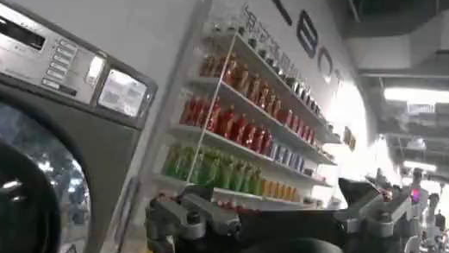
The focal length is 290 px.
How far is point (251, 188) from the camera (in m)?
2.244
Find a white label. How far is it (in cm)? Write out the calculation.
Pixel: (122, 92)
Endpoints: (103, 85), (142, 101)
Apparent size = √((142 - 103)² + (101 - 85)²) = 42 px
Physical size ≈ 9.8 cm
Depth = focal length · physical size / apparent size = 290 · 9.8 / 42 = 67.7 cm
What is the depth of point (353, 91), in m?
5.642
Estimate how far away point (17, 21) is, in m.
0.481
